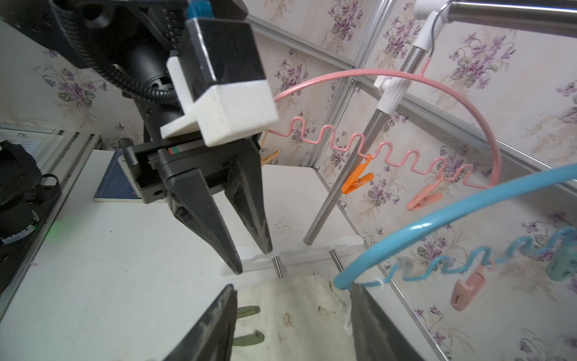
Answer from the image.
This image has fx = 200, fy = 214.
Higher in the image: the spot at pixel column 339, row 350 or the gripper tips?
the gripper tips

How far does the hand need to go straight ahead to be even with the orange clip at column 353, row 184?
0.251 meters

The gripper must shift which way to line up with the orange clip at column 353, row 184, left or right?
right

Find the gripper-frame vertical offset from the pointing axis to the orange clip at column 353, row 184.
down: 0.078 meters

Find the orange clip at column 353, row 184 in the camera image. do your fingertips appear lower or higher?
lower

